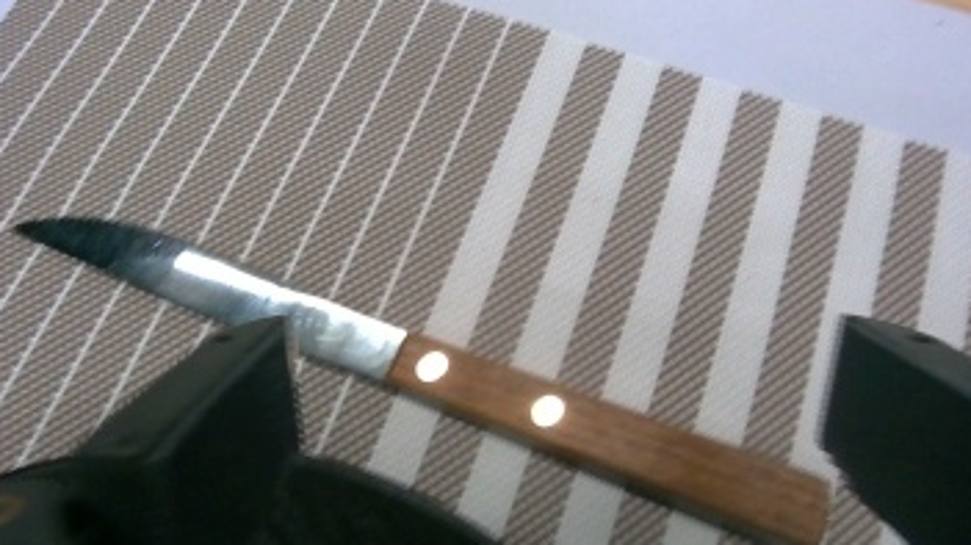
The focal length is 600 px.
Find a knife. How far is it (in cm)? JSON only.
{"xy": [609, 444], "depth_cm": 12.6}
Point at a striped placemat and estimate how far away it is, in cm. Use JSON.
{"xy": [609, 183], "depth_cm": 15.7}
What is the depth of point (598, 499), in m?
0.134
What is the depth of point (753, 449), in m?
0.137
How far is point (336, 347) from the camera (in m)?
0.144
